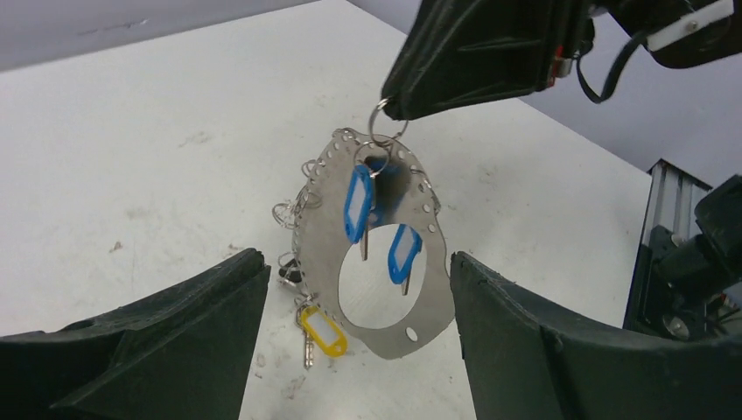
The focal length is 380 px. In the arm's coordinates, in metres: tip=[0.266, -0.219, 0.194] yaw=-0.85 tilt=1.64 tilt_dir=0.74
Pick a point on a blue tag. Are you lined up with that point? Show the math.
Blue tag: pixel (359, 200)
Going straight down, the gripper lands at: (296, 401)
Error right in the picture ≈ 0.002 m
Error up in the picture ≈ 0.039 m
Picture right, in the arm's axes = (cos(yaw), sin(yaw)) = (cos(-0.85), sin(-0.85)) = (0.660, -0.751)
Picture up, in the arm's axes = (-sin(yaw), cos(yaw)) = (0.751, 0.660)
Move = error right × picture right + error up × picture up = 0.002 × (0.660, -0.751) + 0.039 × (0.751, 0.660) = (0.031, 0.024) m
Goal = tip + move = (0.266, -0.219) + (0.031, 0.024) = (0.297, -0.195) m
Distance to move = √(0.031² + 0.024²) = 0.039 m
Lined up (within 0.02 m)? 0.039 ≥ 0.02, so no
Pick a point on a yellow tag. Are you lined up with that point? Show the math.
Yellow tag: pixel (325, 332)
Going straight down, the gripper lands at: (296, 401)
Error right in the picture ≈ 0.017 m
Error up in the picture ≈ 0.056 m
Picture right, in the arm's axes = (cos(yaw), sin(yaw)) = (cos(-0.85), sin(-0.85)) = (0.660, -0.751)
Picture up, in the arm's axes = (-sin(yaw), cos(yaw)) = (0.751, 0.660)
Move = error right × picture right + error up × picture up = 0.017 × (0.660, -0.751) + 0.056 × (0.751, 0.660) = (0.053, 0.024) m
Goal = tip + move = (0.266, -0.219) + (0.053, 0.024) = (0.319, -0.195) m
Distance to move = √(0.053² + 0.024²) = 0.058 m
Lined up (within 0.02 m)? 0.058 ≥ 0.02, so no
